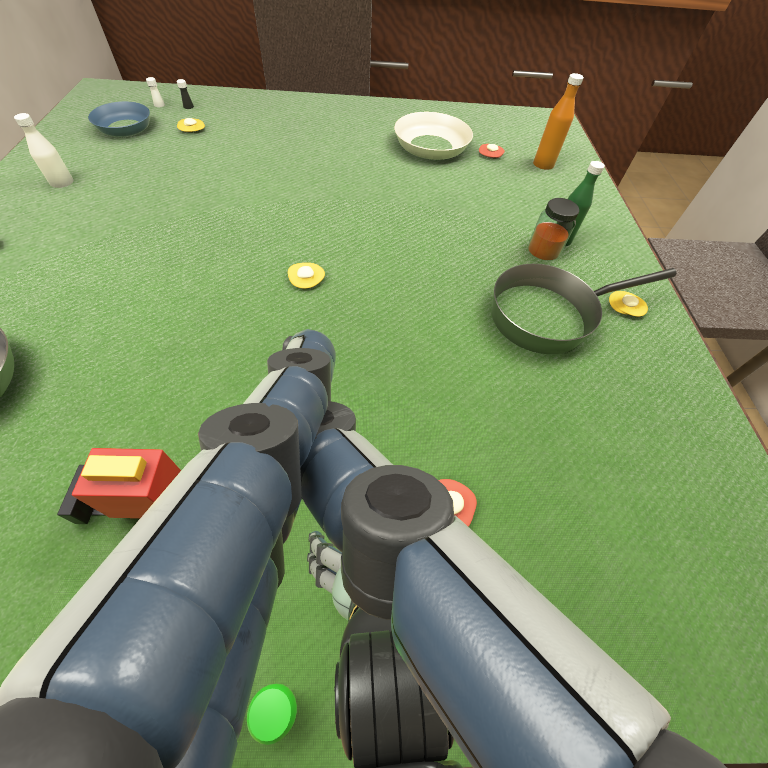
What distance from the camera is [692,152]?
304.0 centimetres

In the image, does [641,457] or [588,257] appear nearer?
[641,457]

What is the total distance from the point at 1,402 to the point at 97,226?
53.0 centimetres

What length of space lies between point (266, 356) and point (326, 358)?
0.784 m

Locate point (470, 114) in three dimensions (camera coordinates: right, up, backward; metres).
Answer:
(0.324, 1.010, -1.541)

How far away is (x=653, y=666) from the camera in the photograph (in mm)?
587

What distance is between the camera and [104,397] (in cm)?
78.0

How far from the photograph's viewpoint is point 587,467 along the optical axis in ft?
2.480

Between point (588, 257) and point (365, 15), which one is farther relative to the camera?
point (365, 15)

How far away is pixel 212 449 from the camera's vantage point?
6.9 centimetres

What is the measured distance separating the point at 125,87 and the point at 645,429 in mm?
1997

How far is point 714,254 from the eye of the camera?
1.542 meters

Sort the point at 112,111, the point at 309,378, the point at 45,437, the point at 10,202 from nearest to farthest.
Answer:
1. the point at 309,378
2. the point at 45,437
3. the point at 10,202
4. the point at 112,111

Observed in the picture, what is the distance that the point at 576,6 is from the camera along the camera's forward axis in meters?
1.809

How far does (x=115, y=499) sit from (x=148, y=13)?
122.31 inches

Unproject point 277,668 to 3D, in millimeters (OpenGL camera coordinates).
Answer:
(-145, -388, -561)

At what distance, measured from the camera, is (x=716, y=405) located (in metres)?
0.852

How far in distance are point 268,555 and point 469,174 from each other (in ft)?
4.752

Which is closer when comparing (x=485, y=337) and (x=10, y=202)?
(x=485, y=337)

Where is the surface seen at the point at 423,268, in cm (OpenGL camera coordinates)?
(10.0, 29.2, -103.8)

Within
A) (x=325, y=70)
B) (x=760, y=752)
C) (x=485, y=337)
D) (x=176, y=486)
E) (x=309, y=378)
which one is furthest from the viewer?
(x=325, y=70)

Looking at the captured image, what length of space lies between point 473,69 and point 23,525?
7.983 feet

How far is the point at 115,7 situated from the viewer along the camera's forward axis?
93.05 inches
